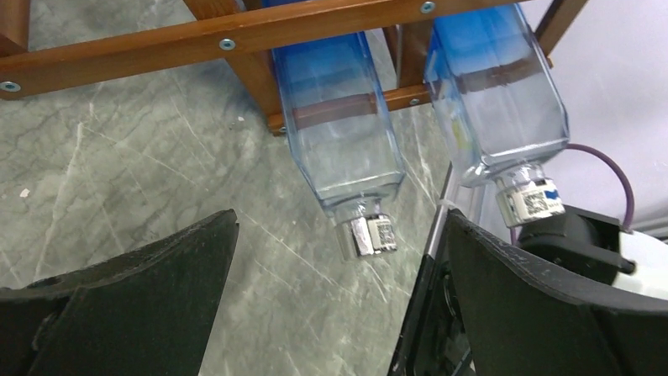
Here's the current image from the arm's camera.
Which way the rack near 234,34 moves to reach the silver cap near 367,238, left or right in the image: right.
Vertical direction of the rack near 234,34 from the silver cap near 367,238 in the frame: up
